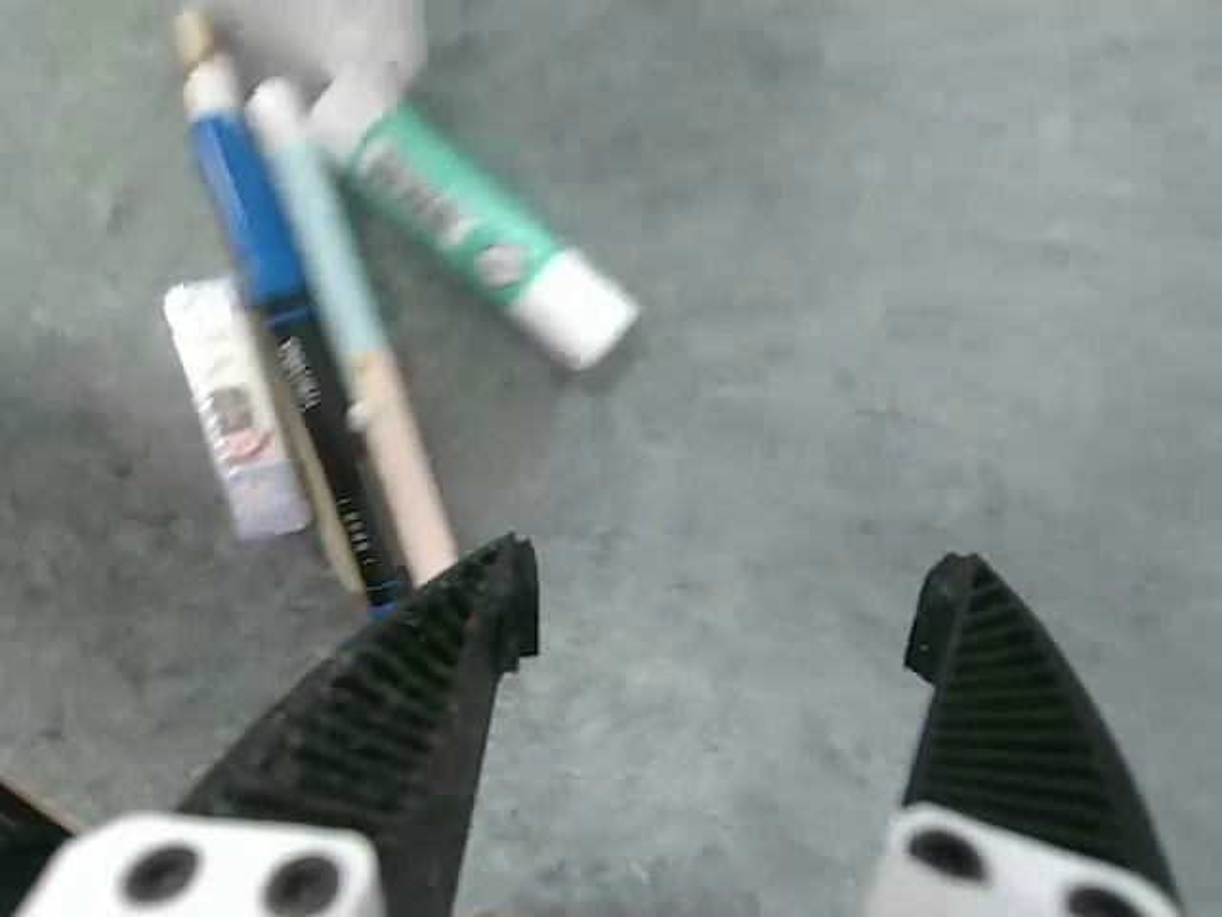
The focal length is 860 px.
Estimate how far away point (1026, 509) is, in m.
0.219
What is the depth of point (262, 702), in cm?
22.1
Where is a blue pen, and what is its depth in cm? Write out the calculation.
Position in the image: (226, 157)
Edge pixels: (262, 318), (312, 300)
Size in the image = sqrt((312 - 262)^2 + (318 - 300)^2) = 53 px
True size ≈ 1.1 cm
Depth = focal length * true size / size in the image = 860 * 1.1 / 53 = 17.8 cm
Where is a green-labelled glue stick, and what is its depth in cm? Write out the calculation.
Position in the image: (392, 153)
Edge pixels: (327, 90), (609, 351)
Size in the image = sqrt((609 - 327)^2 + (351 - 90)^2) = 384 px
True size ≈ 8.2 cm
Depth = focal length * true size / size in the image = 860 * 8.2 / 384 = 18.4 cm
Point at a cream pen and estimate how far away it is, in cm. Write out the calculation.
Position in the image: (337, 277)
Edge pixels: (329, 337), (378, 320)
Size in the image = sqrt((378 - 329)^2 + (337 - 320)^2) = 52 px
True size ≈ 1.1 cm
Depth = focal length * true size / size in the image = 860 * 1.1 / 52 = 18.2 cm
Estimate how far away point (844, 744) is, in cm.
22.7
